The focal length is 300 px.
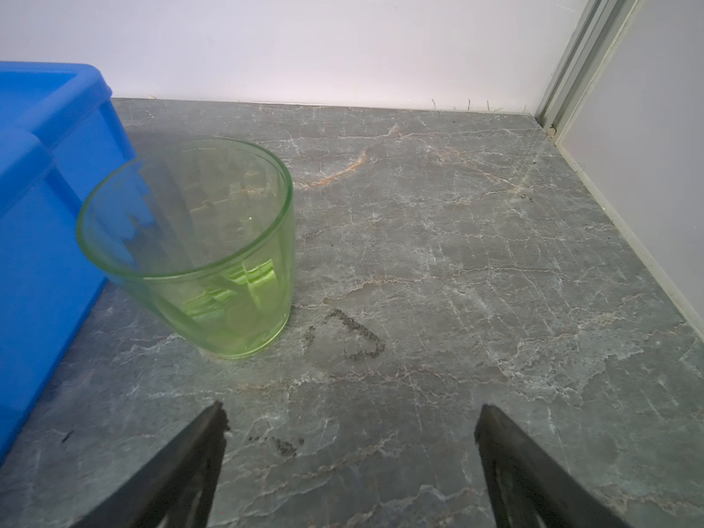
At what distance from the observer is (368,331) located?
0.621ft

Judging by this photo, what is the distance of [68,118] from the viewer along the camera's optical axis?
15.3 cm

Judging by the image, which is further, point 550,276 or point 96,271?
point 550,276

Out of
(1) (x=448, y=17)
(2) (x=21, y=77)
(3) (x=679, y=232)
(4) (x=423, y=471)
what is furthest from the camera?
(1) (x=448, y=17)

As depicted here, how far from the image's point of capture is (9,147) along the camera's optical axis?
0.411ft

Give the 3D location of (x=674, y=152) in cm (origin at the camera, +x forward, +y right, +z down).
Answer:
(24.5, 26.9, -8.7)

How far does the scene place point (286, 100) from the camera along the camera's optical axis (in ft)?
1.323

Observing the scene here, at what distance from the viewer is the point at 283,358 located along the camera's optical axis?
17.8 centimetres

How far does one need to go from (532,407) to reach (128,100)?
509 millimetres

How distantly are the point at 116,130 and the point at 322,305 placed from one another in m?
0.172

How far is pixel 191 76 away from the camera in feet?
1.248

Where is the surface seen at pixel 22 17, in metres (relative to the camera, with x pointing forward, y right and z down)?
(0.340, -0.388, -0.271)

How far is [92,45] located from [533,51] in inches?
21.54

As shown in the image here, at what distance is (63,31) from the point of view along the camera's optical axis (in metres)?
0.347

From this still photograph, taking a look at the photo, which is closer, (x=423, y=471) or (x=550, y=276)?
(x=423, y=471)

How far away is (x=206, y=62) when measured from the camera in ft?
1.213

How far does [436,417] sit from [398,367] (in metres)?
0.031

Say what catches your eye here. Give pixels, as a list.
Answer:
- green tumbler [193, 247]
